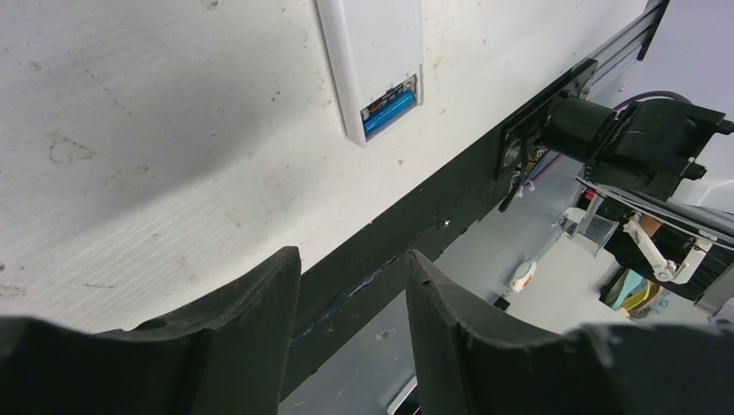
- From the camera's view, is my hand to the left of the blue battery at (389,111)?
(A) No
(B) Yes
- (B) Yes
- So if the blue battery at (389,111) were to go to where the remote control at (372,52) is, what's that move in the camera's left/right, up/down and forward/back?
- left by 0.4 inches, then up by 0.7 inches, then back by 1.4 inches
